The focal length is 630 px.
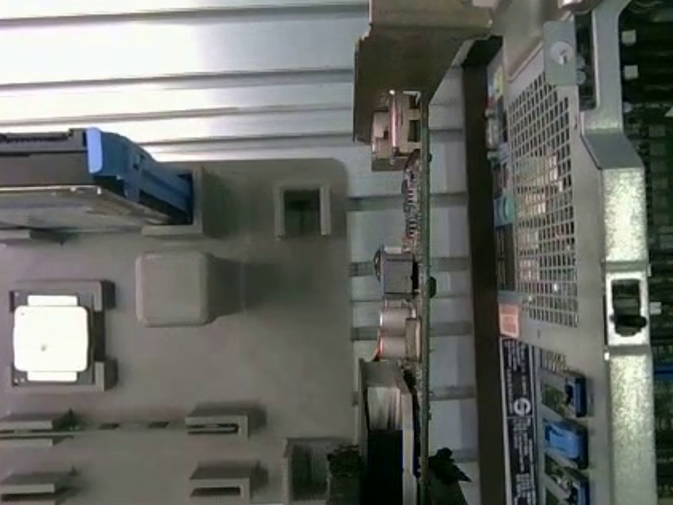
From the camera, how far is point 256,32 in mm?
397

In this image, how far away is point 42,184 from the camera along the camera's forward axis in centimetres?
23.5

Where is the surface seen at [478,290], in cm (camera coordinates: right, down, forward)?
(8.4, 2.2, 36.8)

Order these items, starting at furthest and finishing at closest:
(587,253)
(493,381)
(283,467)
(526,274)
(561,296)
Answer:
1. (493,381)
2. (283,467)
3. (526,274)
4. (561,296)
5. (587,253)

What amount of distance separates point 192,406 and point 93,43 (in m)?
0.232

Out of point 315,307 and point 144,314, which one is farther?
point 315,307

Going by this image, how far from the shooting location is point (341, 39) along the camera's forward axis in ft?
1.296

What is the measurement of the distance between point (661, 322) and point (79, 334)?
1.119 feet

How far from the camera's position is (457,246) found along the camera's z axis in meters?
0.387

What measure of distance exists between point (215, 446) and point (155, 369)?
0.058 meters

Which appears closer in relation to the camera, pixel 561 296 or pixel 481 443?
pixel 561 296

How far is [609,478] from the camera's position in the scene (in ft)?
0.712

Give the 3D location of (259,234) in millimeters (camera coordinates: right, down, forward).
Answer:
(-46, -11, 386)

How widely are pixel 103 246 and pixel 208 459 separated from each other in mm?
143

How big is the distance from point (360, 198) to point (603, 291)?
7.71 inches

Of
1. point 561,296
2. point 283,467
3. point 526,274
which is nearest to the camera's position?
point 561,296

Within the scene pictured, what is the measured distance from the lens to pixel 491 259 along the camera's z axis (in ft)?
1.207

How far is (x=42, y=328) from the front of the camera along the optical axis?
1.204ft

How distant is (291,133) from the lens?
39.4 cm

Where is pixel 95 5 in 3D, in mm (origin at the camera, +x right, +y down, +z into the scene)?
(-149, -152, 400)

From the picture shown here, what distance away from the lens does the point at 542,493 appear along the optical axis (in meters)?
0.357

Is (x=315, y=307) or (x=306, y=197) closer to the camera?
(x=306, y=197)

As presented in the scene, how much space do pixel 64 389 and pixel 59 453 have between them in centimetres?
4.3
